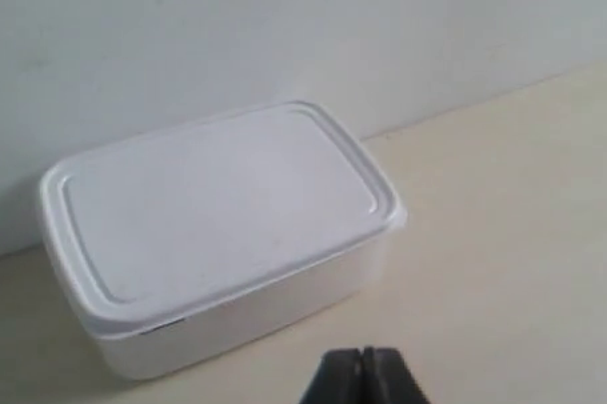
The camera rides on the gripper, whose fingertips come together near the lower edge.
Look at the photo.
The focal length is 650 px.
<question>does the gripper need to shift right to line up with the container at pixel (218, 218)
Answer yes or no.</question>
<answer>No</answer>
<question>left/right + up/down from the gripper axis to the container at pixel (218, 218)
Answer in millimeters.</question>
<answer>78 mm left; 54 mm down</answer>
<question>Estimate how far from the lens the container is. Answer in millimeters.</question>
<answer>Roughly 364 mm</answer>
